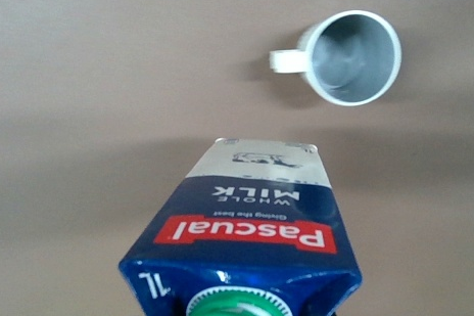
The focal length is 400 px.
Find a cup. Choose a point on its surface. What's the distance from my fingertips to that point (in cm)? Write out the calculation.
Where the fingertips would meet: pixel (248, 314), depth: about 16.4 cm
Cup: pixel (347, 57), depth: about 44.2 cm
Ahead = object depth - fingertip depth = 44.2 - 16.4 = 27.8 cm
Right of the fingertips: about 9.4 cm
Down from the fingertips: about -18.2 cm
Straight-line distance = sqrt(ahead^2 + right^2 + down^2) = sqrt(27.8^2 + 9.4^2 + (-18.2)^2) = 34.5 cm
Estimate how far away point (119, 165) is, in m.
0.46
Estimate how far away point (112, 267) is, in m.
0.50
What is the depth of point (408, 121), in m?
0.47
